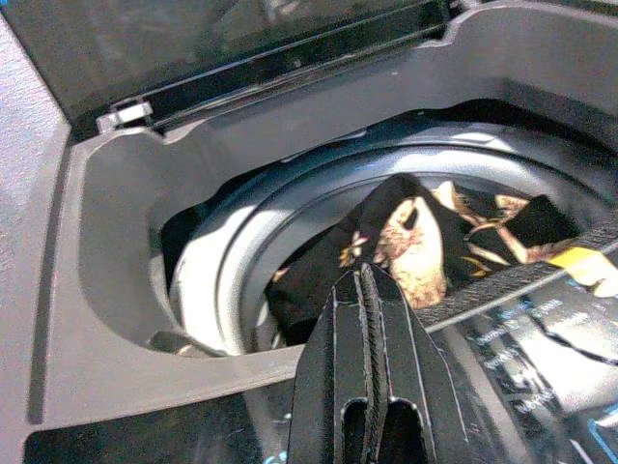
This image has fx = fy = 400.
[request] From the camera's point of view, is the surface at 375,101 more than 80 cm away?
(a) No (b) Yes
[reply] a
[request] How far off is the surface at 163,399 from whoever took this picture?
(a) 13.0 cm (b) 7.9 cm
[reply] a
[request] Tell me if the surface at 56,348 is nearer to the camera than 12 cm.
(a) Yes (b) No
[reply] b
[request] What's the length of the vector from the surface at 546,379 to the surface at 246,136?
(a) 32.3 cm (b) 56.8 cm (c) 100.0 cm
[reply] a
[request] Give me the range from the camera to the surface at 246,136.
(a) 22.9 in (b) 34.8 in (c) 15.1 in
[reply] c
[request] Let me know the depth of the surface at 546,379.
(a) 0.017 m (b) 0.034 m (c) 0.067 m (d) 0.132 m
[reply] d
